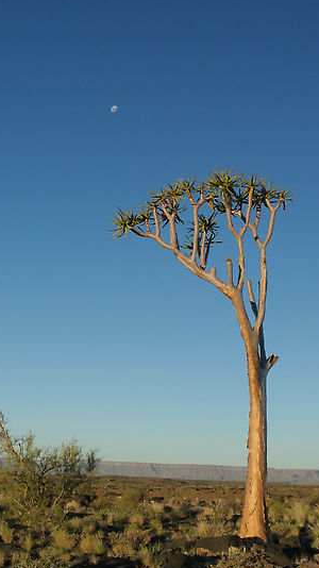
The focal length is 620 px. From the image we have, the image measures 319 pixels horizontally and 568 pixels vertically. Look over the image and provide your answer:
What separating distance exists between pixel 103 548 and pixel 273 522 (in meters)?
7.33

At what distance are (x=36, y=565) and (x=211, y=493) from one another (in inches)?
1239

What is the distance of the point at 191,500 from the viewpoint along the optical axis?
32.0 metres

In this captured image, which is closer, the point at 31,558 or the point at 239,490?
the point at 31,558

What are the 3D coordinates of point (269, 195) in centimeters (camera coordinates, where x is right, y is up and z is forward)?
(341, 273, 1874)

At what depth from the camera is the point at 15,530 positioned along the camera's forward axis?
19.1 metres

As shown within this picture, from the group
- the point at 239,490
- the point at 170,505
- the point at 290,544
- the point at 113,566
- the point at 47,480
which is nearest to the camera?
the point at 113,566

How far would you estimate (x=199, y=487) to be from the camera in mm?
51816

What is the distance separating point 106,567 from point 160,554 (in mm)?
1735

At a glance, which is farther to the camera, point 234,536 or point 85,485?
point 85,485

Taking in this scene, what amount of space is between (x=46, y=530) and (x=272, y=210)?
1184 centimetres

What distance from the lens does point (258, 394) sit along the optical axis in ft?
55.1

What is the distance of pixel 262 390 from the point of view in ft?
55.3

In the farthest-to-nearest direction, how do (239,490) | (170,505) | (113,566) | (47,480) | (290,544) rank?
1. (239,490)
2. (170,505)
3. (47,480)
4. (290,544)
5. (113,566)

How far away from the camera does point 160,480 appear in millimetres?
79178

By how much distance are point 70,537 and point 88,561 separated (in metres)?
3.53

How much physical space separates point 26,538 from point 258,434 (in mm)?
6833

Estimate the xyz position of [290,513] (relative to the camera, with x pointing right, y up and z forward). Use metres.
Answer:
(4.82, -8.37, 22.57)

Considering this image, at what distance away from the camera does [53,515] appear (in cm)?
1985

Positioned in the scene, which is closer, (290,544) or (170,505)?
(290,544)

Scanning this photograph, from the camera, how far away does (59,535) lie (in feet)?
55.0

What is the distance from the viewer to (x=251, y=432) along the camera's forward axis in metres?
16.8

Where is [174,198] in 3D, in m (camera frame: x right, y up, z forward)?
(0.51, 2.72, 19.52)
